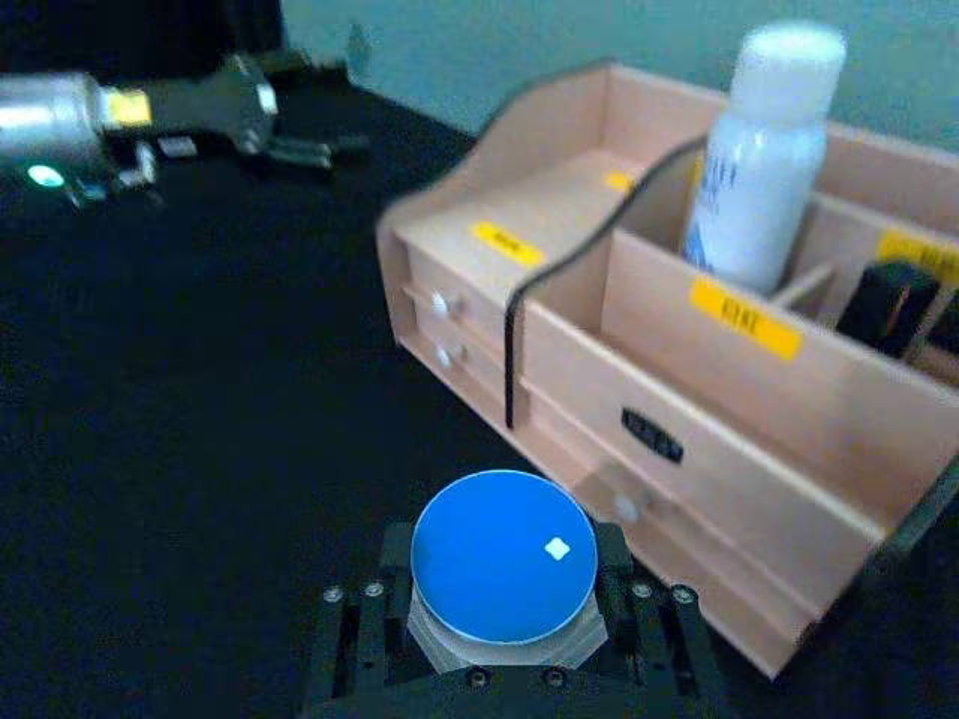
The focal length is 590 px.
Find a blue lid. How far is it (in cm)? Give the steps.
Pixel: (504, 542)
Endpoints: (411, 557), (597, 557)
Size in the image = 597 - 411 = 186 px
Actual size ≈ 4.7 cm
Depth = focal length × actual size / size in the image = 590 × 4.7 / 186 = 14.9 cm
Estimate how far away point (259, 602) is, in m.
0.262
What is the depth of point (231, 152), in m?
0.351
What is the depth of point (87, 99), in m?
0.325
